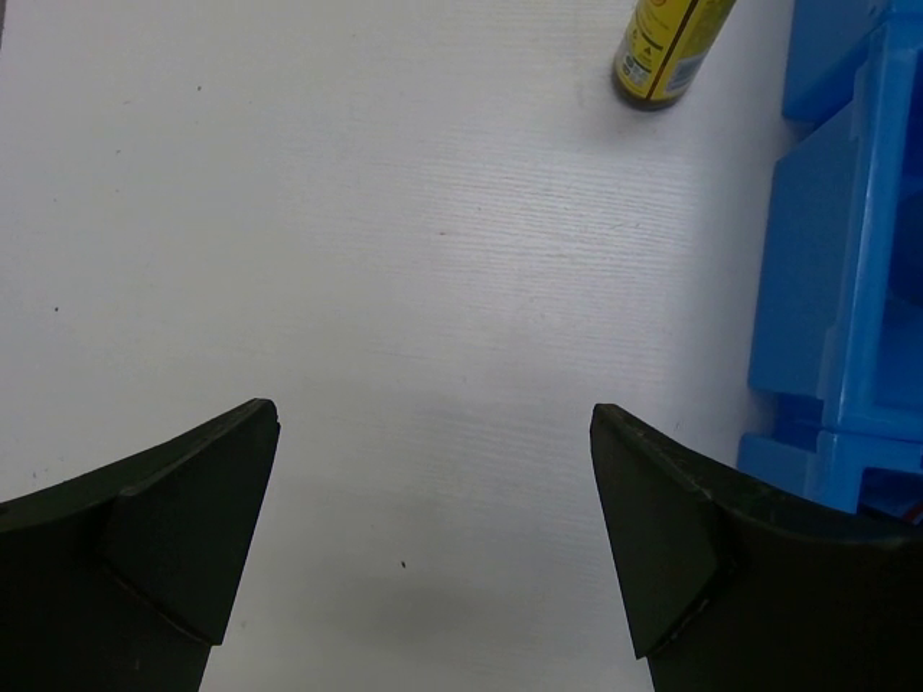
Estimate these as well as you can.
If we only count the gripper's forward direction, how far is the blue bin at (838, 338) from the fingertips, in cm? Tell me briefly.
5.7 cm from the fingertips.
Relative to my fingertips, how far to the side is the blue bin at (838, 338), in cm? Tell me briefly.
Something like 15.1 cm to the right.
